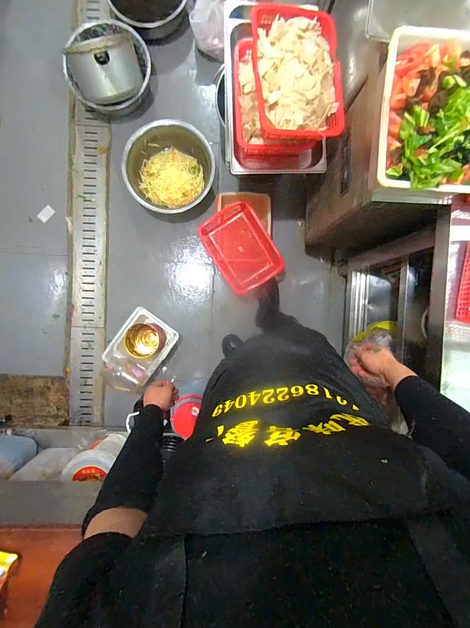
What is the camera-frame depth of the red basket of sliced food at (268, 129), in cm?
82.6
